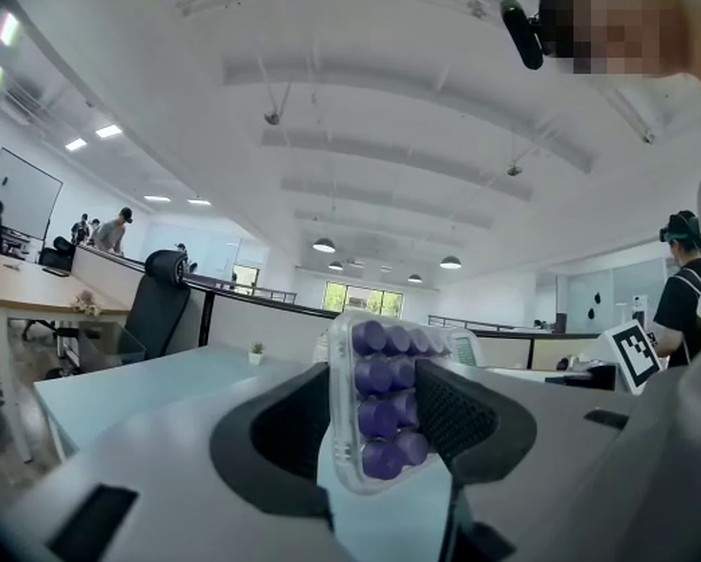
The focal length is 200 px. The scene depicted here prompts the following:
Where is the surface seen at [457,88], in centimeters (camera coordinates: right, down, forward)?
(119.4, -221.9, 154.6)

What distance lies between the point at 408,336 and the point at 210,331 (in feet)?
3.62

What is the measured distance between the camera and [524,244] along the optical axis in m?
3.38

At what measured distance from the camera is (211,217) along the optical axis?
442.4cm

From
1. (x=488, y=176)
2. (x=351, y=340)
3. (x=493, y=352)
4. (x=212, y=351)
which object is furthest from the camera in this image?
(x=488, y=176)

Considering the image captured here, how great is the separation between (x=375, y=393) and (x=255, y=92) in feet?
11.03

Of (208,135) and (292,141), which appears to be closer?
(208,135)

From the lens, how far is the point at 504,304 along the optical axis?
379.0 cm

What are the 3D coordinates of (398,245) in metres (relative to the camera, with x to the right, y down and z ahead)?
(1.424, -1.065, 5.886)

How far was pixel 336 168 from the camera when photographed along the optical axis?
3.59 meters

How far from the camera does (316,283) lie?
606.5 centimetres

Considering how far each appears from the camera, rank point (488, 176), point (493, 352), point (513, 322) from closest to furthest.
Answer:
point (493, 352), point (488, 176), point (513, 322)

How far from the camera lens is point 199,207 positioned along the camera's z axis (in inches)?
167.01

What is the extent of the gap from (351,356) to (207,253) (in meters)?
5.76

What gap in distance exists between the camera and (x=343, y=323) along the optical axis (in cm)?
10.5

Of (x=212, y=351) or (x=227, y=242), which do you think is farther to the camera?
(x=227, y=242)

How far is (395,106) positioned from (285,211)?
12.451 feet

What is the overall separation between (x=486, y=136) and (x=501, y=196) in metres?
1.57

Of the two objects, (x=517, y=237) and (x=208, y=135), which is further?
(x=517, y=237)

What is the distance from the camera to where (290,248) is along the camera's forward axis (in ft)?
19.11

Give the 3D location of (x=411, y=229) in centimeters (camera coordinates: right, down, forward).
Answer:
(162.2, -137.6, 512.1)

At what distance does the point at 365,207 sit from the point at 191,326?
436.6 centimetres

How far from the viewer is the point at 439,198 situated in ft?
12.58
